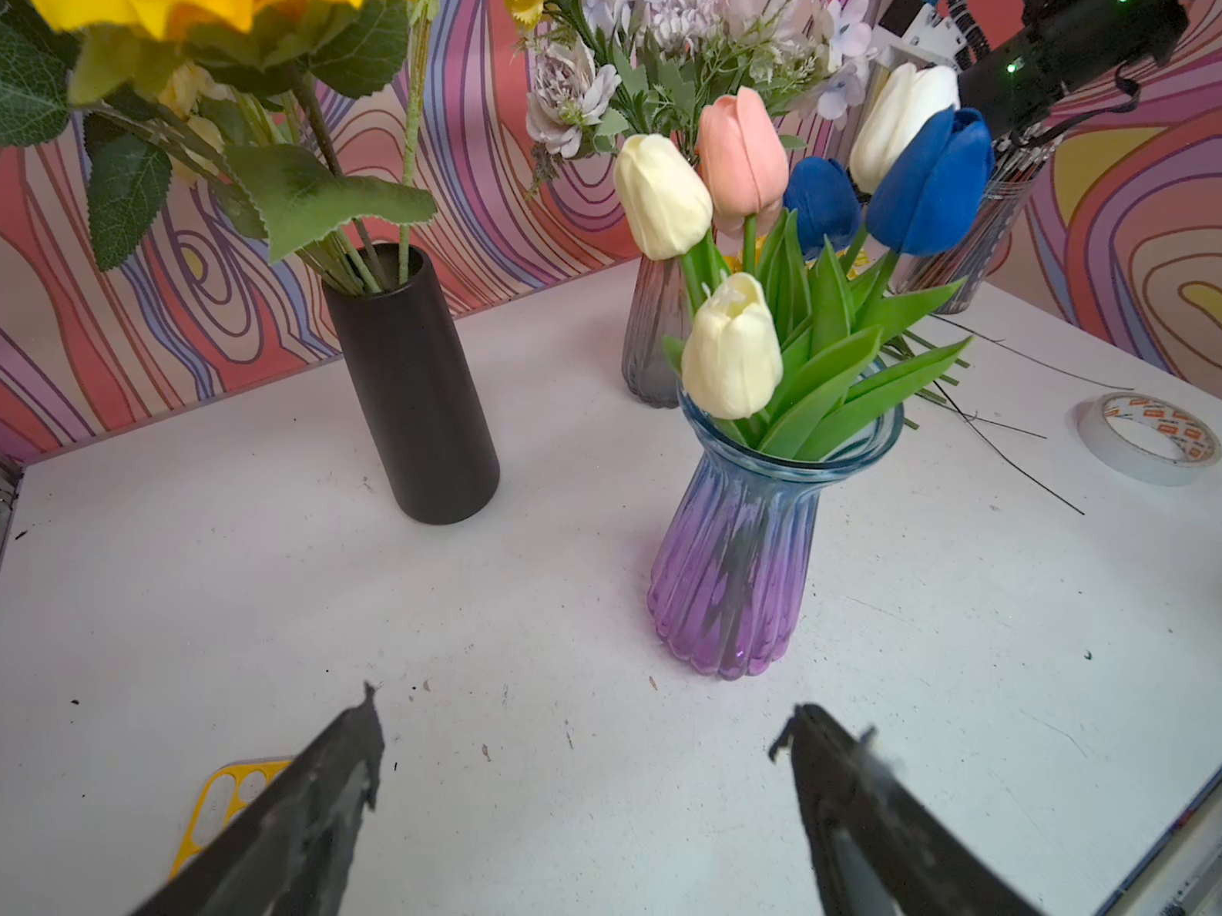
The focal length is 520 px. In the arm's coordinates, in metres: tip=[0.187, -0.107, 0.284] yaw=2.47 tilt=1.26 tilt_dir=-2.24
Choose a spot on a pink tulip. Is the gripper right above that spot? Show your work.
Pink tulip: at (741, 153)
Where the gripper would land: (585, 912)
Offset right in the image ~ 0.064 m
Offset up in the image ~ 0.189 m
Image right, in the arm's axes = (cos(yaw), sin(yaw)) = (cos(2.47), sin(2.47)) = (-0.783, 0.622)
Image up, in the arm's axes = (-sin(yaw), cos(yaw)) = (-0.622, -0.783)
Move = offset right * image right + offset up * image up = 0.064 * (-0.783, 0.622) + 0.189 * (-0.622, -0.783) = (-0.168, -0.108) m
New position = tip + move = (0.187, -0.107) + (-0.168, -0.108) = (0.019, -0.215) m
Length of the move = sqrt((-0.168)**2 + (-0.108)**2) = 0.200 m
Lined up (within 0.02 m)? 0.200 >= 0.02, so no
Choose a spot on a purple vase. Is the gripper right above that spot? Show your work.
Purple vase: at (726, 590)
Where the gripper would land: (585, 912)
Offset right in the image ~ 0.083 m
Offset up in the image ~ 0.126 m
Image right, in the arm's axes = (cos(yaw), sin(yaw)) = (cos(2.47), sin(2.47)) = (-0.783, 0.622)
Image up, in the arm's axes = (-sin(yaw), cos(yaw)) = (-0.622, -0.783)
Move = offset right * image right + offset up * image up = 0.083 * (-0.783, 0.622) + 0.126 * (-0.622, -0.783) = (-0.143, -0.047) m
New position = tip + move = (0.187, -0.107) + (-0.143, -0.047) = (0.044, -0.154) m
Length of the move = sqrt((-0.143)**2 + (-0.047)**2) = 0.151 m
Lined up (within 0.02 m)? 0.151 >= 0.02, so no
